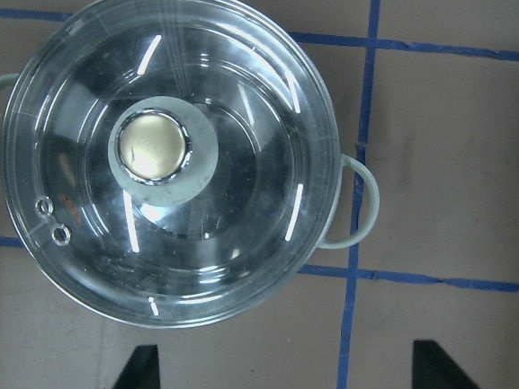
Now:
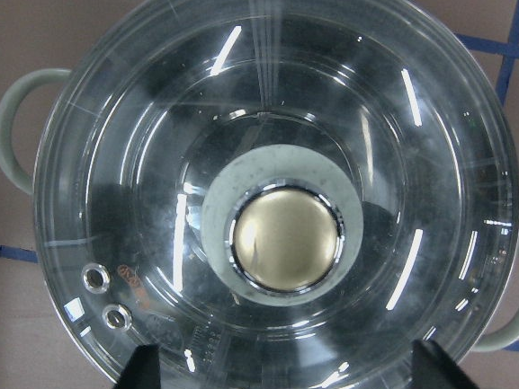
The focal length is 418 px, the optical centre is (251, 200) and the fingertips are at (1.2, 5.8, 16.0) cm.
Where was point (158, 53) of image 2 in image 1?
[89, 52]
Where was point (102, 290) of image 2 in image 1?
[48, 213]
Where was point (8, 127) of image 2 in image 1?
out of view
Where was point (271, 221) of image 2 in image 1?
[141, 132]
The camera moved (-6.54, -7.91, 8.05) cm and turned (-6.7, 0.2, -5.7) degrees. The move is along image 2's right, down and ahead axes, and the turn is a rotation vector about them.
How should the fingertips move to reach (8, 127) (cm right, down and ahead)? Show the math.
In image 1: out of view, so can't triangulate
Depth: about 22.3 cm
Right of the camera = (x - centre x) * depth / focal length = (8 - 251) * 22.3 / 418 = -13.0 cm
Down from the camera = (y - centre y) * depth / focal length = (127 - 200) * 22.3 / 418 = -3.9 cm
Offset = (right, down, depth) - fingertips = (-13.0, -3.9, 22.3) - (1.2, 5.8, 16.0) = (-14.2, -9.7, 6.3) cm
Between the fingers? no
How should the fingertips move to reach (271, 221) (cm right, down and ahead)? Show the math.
In image 1: (141, 132)
Lens distortion: small
With the camera's turn undone = (141, 132) rotated by (6.7, -0.2, 5.7) degrees = (146, 69)
Shift in y = 69 - 221 = -152 px
Pixels from centre = 69 - 200 = -131 px
Depth = (focal length * move down - pixels from centre * move ahead) / shift = (418 * (-7.91) - (-131) * 8.05) / (-152) = (-3306.38 - (-1054.55)) / (-152) = -2251.83 / (-152) = 14.8 cm
Right of the camera = (x - centre x) * depth / focal length = (271 - 251) * 14.8 / 418 = 0.7 cm
Down from the camera = (y - centre y) * depth / focal length = (221 - 200) * 14.8 / 418 = 0.7 cm
Offset = (right, down, depth) - fingertips = (0.7, 0.7, 14.8) - (1.2, 5.8, 16.0) = (-0.5, -5.1, -1.2) cm
Between the fingers? no
